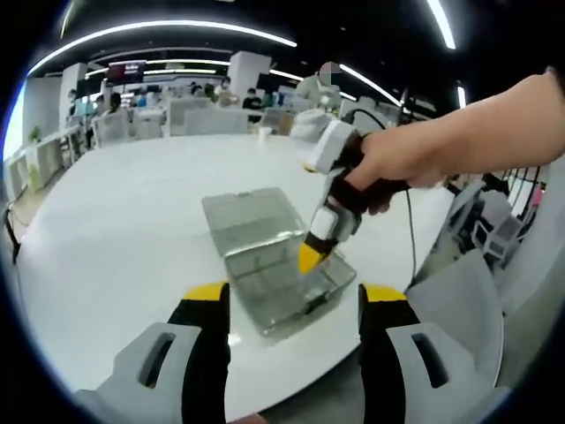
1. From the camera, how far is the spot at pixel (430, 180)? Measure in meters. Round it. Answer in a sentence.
In this image, the depth of the spot at pixel (430, 180) is roughly 0.15m.
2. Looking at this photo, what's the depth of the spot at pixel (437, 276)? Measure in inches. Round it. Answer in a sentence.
Seen from the camera, the spot at pixel (437, 276) lies at a depth of 10in.
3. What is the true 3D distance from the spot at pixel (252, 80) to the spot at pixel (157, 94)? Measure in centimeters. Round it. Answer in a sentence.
A string stretched from the spot at pixel (252, 80) to the spot at pixel (157, 94) would measure 233cm.
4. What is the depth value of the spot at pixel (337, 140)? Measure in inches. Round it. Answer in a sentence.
The estimated depth of the spot at pixel (337, 140) from the camera is 7in.
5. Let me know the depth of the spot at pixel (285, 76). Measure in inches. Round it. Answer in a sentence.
The range from the camera to the spot at pixel (285, 76) is 159in.
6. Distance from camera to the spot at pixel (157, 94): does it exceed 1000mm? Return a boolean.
True
